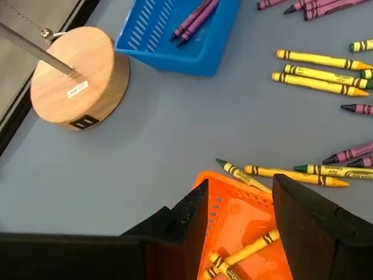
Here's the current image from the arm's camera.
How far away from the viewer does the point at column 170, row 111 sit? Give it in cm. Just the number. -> 30.5
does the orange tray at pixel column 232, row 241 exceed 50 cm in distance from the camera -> no
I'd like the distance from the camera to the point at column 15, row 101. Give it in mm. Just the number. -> 405
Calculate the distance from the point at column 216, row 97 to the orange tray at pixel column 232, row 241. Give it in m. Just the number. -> 0.153
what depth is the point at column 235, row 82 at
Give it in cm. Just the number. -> 27.9
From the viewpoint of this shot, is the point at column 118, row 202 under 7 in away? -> no
